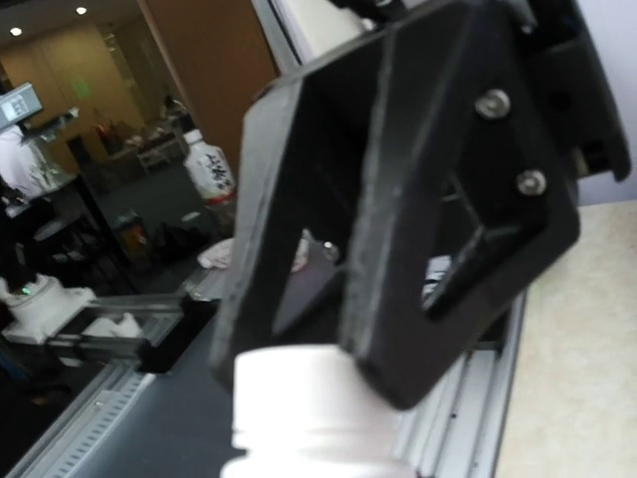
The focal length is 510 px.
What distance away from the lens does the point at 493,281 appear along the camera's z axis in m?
0.095

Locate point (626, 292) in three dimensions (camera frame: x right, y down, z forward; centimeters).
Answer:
(32.3, 5.4, 47.2)

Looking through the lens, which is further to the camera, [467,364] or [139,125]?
[139,125]

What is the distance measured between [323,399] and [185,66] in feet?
5.030

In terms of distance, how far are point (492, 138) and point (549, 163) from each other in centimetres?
1.5

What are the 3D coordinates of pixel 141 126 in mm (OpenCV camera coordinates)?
(-1458, -955, 4136)

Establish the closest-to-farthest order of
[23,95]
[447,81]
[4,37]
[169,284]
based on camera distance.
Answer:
[447,81] → [169,284] → [23,95] → [4,37]

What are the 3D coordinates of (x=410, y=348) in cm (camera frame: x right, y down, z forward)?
(1.5, 1.7, 7.7)

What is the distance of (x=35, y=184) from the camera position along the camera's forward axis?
126.83 inches

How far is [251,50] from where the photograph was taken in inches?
58.10

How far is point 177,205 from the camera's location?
4017 mm

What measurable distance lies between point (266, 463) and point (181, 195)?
4191mm

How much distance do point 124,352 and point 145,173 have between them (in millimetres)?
3752

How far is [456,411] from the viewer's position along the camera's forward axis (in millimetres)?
436

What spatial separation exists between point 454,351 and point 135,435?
585mm

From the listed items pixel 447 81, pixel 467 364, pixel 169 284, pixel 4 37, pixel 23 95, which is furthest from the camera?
pixel 4 37

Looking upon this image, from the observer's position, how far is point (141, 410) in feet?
2.010

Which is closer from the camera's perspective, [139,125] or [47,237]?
[47,237]

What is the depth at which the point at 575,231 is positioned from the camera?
0.111 m

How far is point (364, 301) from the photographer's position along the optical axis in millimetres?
75

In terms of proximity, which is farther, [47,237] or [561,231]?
[47,237]

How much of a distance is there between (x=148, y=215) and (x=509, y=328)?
12.635 feet

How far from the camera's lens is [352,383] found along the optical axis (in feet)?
0.234
